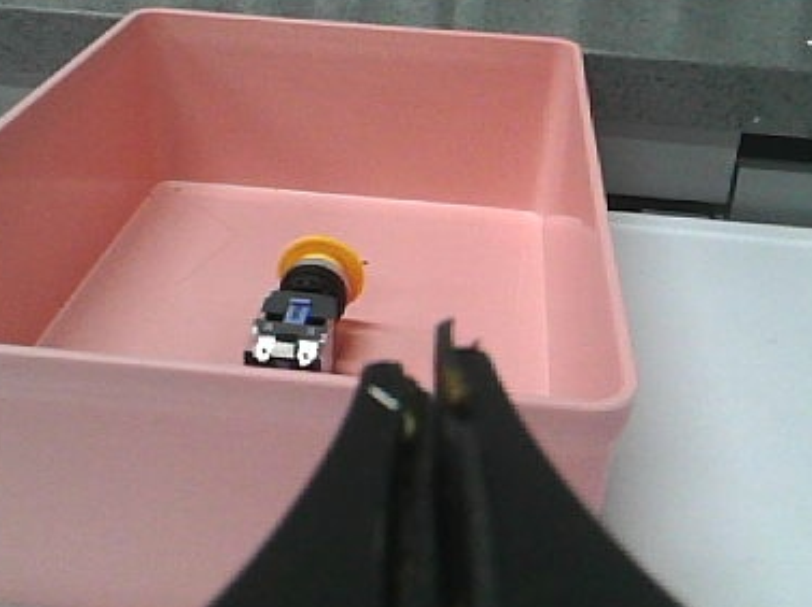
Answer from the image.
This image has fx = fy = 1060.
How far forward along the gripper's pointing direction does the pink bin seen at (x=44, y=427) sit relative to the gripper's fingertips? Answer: 148 millimeters
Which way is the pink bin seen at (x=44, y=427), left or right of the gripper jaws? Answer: left
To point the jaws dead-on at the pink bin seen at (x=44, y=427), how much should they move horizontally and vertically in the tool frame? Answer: 104 millimeters to the left / 103 millimeters down
